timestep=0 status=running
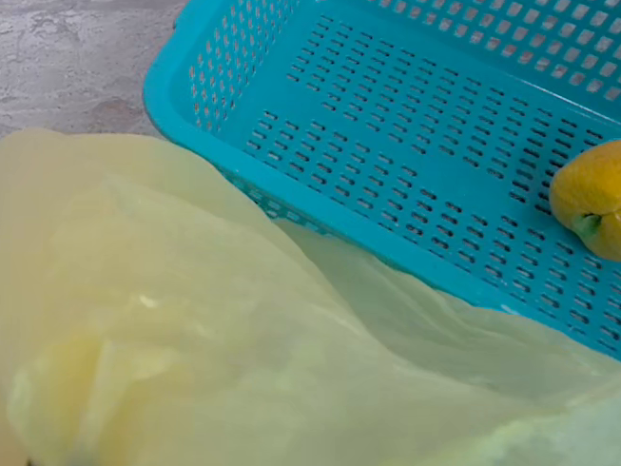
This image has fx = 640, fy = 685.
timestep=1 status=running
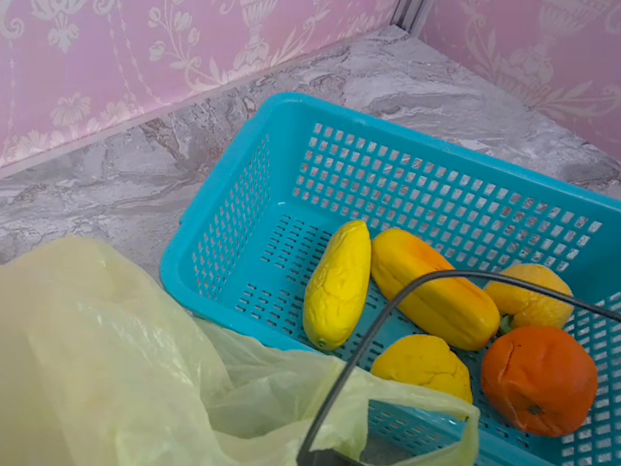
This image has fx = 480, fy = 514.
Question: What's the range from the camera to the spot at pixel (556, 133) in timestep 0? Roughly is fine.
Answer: The depth of the spot at pixel (556, 133) in timestep 0 is 20 inches.

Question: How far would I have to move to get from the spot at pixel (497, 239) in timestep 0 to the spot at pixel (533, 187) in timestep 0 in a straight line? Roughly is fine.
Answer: The Euclidean distance from the spot at pixel (497, 239) in timestep 0 to the spot at pixel (533, 187) in timestep 0 measures 2 inches.

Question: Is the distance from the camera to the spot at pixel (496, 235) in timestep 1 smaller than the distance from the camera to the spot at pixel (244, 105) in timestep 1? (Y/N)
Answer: Y

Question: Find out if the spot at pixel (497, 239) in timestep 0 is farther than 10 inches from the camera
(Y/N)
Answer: Y

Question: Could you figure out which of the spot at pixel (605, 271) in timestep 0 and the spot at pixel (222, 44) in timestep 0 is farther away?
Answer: In terms of distance to the camera, between the spot at pixel (605, 271) in timestep 0 and the spot at pixel (222, 44) in timestep 0 the larger belongs to the spot at pixel (605, 271) in timestep 0.

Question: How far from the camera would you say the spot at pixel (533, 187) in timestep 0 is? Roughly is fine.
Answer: The spot at pixel (533, 187) in timestep 0 lies at roughly 19 inches from the camera.

